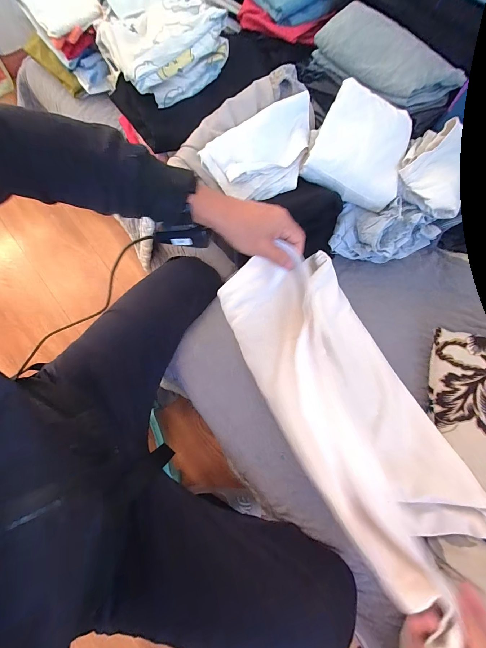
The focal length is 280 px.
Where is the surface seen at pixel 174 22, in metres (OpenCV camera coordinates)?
(-0.113, -0.499, 0.470)

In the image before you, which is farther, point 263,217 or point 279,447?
point 279,447

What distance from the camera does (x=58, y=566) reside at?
0.657 ft

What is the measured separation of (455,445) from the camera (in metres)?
0.428

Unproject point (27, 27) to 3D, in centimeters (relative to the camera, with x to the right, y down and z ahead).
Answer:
(-94.9, -130.6, 124.9)

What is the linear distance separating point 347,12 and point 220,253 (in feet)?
1.588

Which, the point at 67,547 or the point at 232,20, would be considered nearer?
the point at 67,547

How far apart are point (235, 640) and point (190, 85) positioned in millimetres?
846

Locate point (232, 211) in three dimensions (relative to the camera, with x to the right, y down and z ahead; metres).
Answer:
(-0.013, -0.129, 0.327)

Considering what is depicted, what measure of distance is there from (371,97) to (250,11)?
0.391 meters

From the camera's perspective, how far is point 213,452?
2.664 ft

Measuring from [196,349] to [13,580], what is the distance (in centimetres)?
35.5

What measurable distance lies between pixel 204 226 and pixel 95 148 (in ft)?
0.447

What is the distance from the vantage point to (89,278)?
39.57 inches

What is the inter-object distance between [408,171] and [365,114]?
0.116m

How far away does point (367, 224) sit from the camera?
50.6cm

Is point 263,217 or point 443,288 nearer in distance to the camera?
point 263,217

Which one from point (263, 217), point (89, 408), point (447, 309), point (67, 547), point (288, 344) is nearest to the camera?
point (67, 547)

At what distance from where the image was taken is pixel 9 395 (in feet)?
0.695

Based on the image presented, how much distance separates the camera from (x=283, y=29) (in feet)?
1.976

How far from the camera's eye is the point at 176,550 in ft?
1.276

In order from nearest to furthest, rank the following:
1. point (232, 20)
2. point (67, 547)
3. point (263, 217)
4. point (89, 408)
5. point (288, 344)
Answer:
point (67, 547) → point (263, 217) → point (288, 344) → point (89, 408) → point (232, 20)

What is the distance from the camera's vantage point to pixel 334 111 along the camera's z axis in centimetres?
47.3
